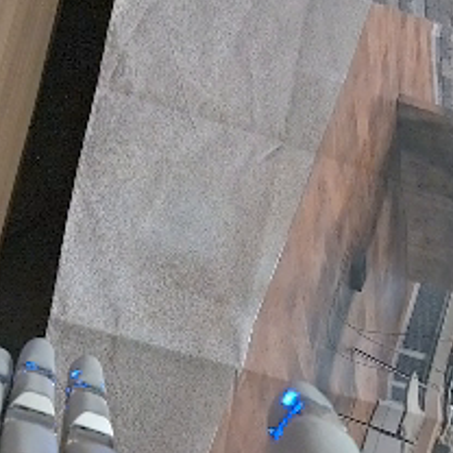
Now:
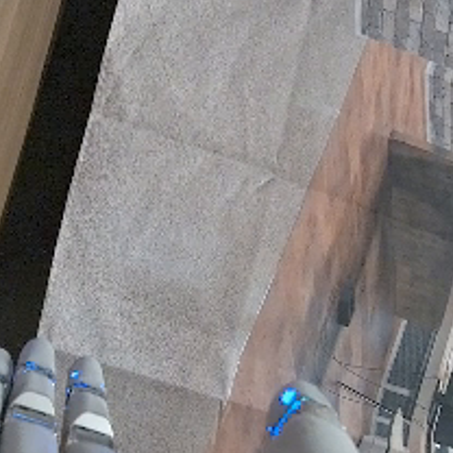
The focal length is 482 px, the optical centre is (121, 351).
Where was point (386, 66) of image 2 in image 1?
[392, 29]
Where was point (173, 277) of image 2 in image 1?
[184, 248]
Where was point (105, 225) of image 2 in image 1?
[115, 198]
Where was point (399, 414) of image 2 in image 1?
[415, 378]
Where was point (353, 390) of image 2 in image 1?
[368, 356]
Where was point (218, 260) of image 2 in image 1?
[229, 229]
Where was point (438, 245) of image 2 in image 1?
[450, 207]
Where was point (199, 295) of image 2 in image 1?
[210, 265]
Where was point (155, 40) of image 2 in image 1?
[159, 12]
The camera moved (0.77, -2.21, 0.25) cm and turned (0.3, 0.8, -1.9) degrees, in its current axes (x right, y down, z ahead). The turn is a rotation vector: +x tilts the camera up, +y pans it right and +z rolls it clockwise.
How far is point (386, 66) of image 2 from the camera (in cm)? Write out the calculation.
Same point in image 1: (392, 29)
Lens distortion: small, but non-square pixels can throw off triangulation
Estimated depth ≈ 51.2 cm
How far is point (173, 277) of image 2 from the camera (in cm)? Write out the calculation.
Same point in image 1: (184, 248)
Lens distortion: small, but non-square pixels can throw off triangulation
Estimated depth ≈ 47.6 cm
